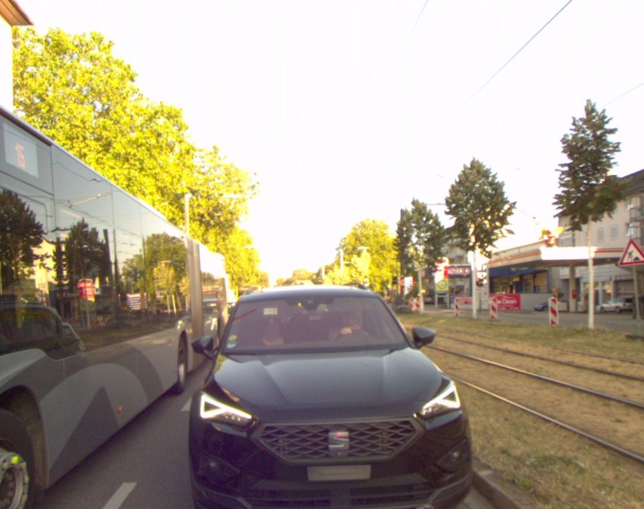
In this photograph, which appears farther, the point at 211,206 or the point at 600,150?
the point at 211,206

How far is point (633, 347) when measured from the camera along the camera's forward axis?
15.3 meters

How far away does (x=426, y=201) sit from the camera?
38728mm

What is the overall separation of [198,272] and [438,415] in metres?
8.68

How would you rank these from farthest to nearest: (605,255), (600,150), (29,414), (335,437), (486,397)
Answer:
(605,255) > (600,150) > (486,397) > (29,414) > (335,437)

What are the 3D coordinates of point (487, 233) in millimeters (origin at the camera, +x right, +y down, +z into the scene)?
(7751, -907, 27150)

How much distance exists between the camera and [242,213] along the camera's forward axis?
48.8 meters

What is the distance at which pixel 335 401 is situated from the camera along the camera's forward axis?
3.38m

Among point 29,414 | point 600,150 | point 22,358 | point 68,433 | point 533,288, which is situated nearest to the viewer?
point 29,414

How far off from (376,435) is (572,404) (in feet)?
20.0

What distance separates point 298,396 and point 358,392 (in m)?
0.39

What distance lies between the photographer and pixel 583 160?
1822 centimetres

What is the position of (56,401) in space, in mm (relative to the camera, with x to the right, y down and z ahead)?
(-1980, 1080, 3736)

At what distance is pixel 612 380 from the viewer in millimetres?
10135

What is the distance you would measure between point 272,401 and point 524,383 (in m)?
7.65

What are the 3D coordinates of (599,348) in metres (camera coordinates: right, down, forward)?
(7.39, 2.62, 15.32)

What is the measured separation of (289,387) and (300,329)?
907 millimetres

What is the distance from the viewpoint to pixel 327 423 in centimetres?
309

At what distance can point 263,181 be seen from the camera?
49470 mm

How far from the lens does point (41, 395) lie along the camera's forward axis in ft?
11.3

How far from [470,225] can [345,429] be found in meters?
25.5

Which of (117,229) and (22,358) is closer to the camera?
(22,358)

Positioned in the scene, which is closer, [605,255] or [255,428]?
[255,428]
